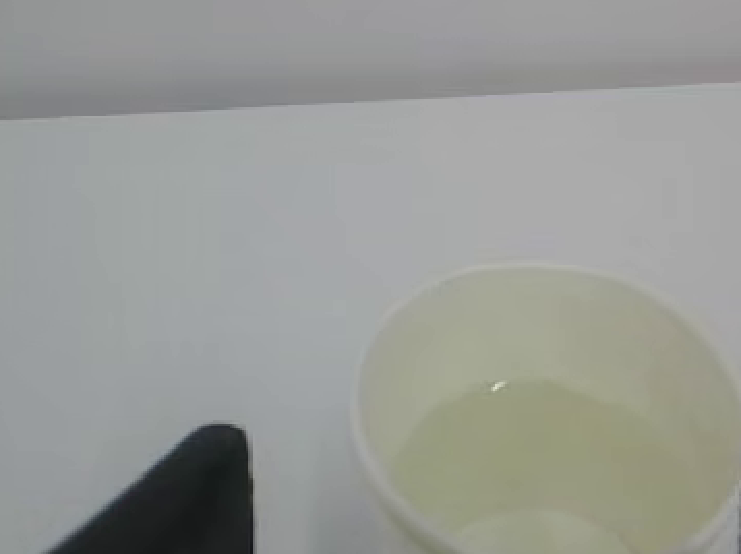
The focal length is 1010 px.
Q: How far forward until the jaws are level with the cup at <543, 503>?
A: 3.4 in
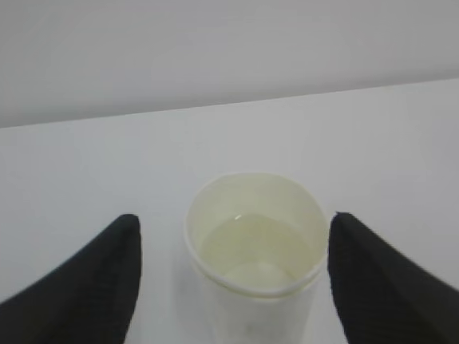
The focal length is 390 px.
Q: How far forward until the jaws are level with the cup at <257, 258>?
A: 3.5 in
